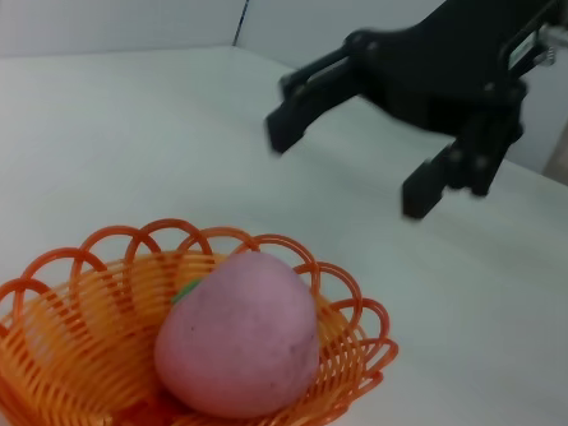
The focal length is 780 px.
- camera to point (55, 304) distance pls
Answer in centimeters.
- 30.6 centimetres.
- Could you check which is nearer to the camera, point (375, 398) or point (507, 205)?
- Point (375, 398).
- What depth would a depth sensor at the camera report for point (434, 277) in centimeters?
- 50.2 centimetres.
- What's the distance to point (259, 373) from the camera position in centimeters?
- 27.9 centimetres.
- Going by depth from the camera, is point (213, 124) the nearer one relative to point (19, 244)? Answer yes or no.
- No.
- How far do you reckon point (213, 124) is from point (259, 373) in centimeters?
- 37.4 centimetres.
